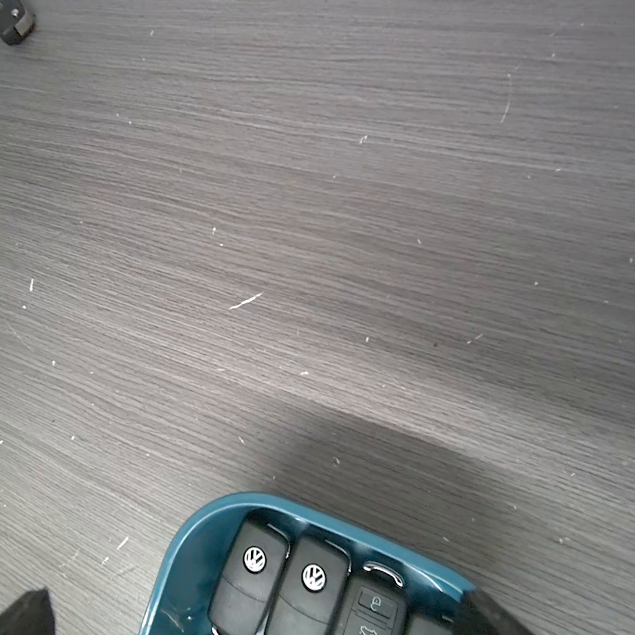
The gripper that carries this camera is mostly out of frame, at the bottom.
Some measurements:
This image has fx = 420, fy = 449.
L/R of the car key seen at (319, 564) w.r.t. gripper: Right.
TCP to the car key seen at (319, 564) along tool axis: 3.5 in.
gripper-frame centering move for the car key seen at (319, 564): 1.0 in to the right; 3.6 in down.
